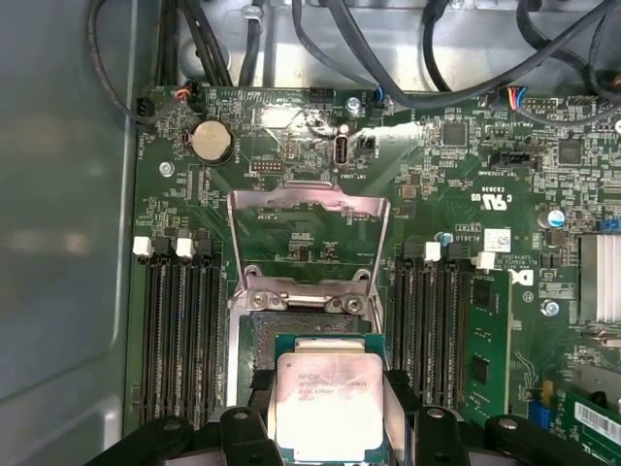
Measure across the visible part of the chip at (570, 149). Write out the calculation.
Physical span ≈ 1.3 cm
Endpoints: (570, 139), (570, 164)
Apparent span = 164 − 139 = 25 px
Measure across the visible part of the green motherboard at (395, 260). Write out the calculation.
Physical span ≈ 21.9 cm
Endpoints: (134, 260), (579, 260)
Apparent span = 579 − 134 = 445 px
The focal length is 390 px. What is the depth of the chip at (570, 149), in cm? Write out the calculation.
Distance from the camera = focal length × physical span ÷ apparent span = 390 × 1.3 ÷ 25 = 20.3 cm
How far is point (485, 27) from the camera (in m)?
0.210
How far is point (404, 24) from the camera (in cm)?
21.0
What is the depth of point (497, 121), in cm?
19.3
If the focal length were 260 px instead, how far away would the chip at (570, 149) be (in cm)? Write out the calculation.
Distance from the camera = focal length × physical span ÷ apparent span = 260 × 1.3 ÷ 25 = 13.5 cm
